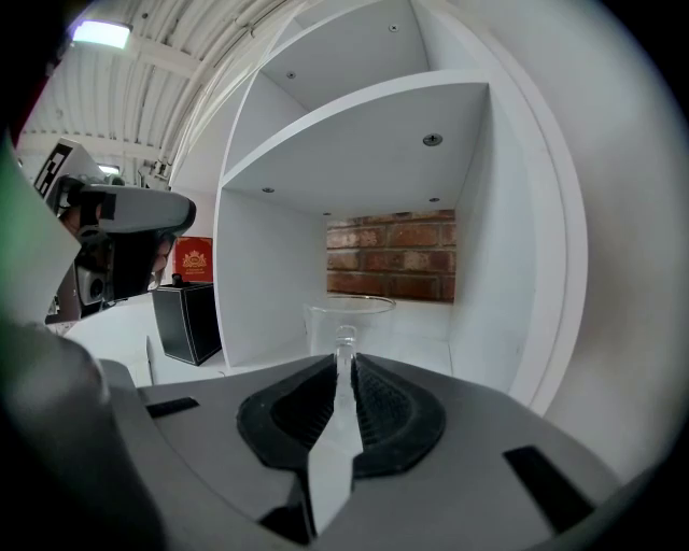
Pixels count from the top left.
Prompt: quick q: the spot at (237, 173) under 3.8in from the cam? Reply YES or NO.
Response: NO

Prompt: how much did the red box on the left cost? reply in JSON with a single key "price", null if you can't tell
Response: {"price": null}

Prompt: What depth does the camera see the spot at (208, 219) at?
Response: 25.5in

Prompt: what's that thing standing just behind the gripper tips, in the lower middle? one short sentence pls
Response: It's a clear, see-through container with a round rim.

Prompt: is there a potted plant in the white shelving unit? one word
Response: No

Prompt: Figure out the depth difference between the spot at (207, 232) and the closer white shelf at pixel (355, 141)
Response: 21.6in

